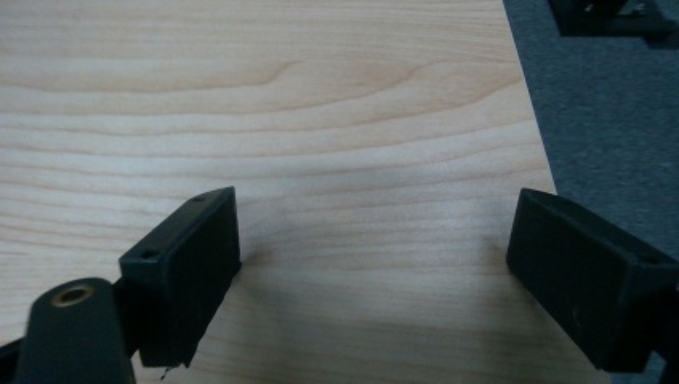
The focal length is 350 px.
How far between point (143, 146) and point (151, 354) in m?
0.084

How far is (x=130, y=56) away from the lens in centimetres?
14.8

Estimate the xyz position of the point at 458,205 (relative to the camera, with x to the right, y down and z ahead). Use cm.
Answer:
(3.8, 0.4, 11.0)

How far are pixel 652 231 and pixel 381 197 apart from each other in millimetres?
896

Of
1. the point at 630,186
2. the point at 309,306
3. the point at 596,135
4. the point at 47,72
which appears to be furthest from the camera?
the point at 596,135

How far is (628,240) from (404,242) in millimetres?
54

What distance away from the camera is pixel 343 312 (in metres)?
0.096

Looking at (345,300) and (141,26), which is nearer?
(345,300)

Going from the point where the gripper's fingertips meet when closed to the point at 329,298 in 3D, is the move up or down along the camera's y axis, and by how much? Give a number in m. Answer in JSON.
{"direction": "down", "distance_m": 0.024}

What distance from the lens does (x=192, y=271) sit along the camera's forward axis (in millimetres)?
68

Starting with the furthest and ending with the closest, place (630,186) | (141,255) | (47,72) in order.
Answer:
(630,186) → (47,72) → (141,255)

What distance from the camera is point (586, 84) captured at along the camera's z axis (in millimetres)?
925

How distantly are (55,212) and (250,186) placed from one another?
6.4 centimetres

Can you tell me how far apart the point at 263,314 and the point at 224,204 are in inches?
1.37

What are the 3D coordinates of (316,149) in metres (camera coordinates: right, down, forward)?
(-0.008, -0.015, 0.122)

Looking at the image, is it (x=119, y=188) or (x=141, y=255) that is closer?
(x=141, y=255)

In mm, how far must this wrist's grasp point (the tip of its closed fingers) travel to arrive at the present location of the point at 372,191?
7

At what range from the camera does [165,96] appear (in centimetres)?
13.6

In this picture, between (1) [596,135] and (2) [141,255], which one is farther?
(1) [596,135]

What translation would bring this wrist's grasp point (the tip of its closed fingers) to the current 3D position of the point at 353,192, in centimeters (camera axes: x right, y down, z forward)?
(-0.4, -0.6, 0.1)

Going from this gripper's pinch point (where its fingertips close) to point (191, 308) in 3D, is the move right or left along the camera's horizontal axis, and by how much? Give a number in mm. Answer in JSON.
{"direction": "left", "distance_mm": 38}

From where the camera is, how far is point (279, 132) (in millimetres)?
126

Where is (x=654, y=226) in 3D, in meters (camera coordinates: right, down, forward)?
(0.668, 0.074, 0.733)

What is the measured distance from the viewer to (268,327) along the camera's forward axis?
0.095 m

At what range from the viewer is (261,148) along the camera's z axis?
4.83 inches

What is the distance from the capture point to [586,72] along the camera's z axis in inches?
37.11
